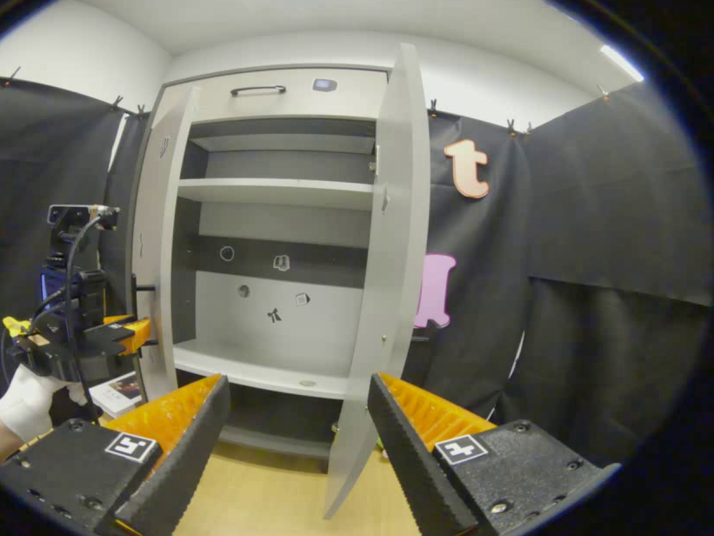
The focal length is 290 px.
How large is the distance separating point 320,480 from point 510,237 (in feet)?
3.891

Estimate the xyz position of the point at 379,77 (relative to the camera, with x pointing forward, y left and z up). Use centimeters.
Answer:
(45.1, -7.3, 44.3)

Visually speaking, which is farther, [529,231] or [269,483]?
[529,231]

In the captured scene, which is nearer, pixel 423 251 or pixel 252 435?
pixel 423 251

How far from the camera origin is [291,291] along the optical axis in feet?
2.640

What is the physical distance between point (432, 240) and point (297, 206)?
510mm

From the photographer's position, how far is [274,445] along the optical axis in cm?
57.2

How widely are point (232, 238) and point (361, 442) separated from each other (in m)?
0.720

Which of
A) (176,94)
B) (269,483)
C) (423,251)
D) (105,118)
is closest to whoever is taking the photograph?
(423,251)

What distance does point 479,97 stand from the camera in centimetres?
104.8

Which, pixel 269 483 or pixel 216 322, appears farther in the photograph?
pixel 216 322

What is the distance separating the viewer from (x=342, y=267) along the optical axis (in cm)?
80.9

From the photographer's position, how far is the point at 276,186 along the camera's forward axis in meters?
0.475

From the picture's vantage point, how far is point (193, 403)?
0.328ft

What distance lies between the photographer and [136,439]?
5.2 centimetres

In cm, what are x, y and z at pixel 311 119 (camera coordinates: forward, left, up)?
(47.2, 7.3, 33.0)

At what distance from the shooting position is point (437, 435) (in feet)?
0.283

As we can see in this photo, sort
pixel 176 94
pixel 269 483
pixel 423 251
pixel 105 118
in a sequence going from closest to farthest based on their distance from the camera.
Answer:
pixel 423 251
pixel 176 94
pixel 269 483
pixel 105 118

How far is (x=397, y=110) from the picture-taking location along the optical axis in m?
0.263

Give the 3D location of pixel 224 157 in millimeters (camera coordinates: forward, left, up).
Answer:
(735, 393, 396)

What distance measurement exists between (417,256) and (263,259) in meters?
0.654

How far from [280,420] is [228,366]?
0.865 feet

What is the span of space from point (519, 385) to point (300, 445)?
946mm
